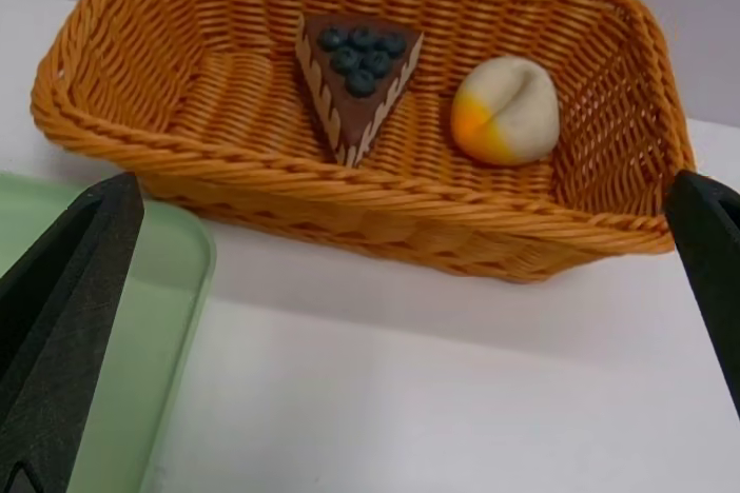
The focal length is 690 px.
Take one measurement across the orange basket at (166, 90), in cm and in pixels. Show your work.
Real size ≈ 29.7 cm
Edges: (62, 28), (692, 162)
Size in pixels = √((692 - 62)² + (162 - 28)²) = 644 px
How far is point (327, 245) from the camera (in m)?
0.367
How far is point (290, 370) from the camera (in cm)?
32.0
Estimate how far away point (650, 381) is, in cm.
34.2
